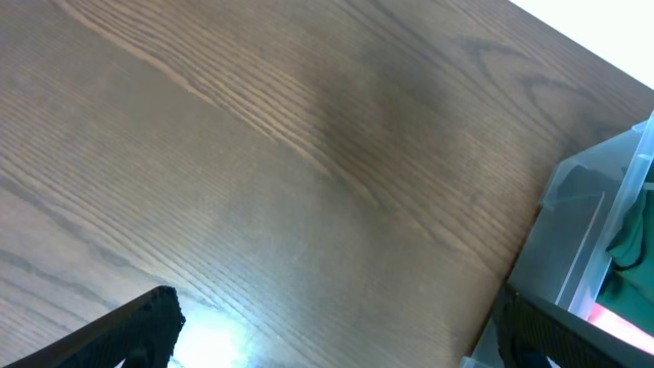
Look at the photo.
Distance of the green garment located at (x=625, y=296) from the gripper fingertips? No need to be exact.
about 31 centimetres
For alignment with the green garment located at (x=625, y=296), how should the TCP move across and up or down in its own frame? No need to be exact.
25 centimetres right, 13 centimetres down
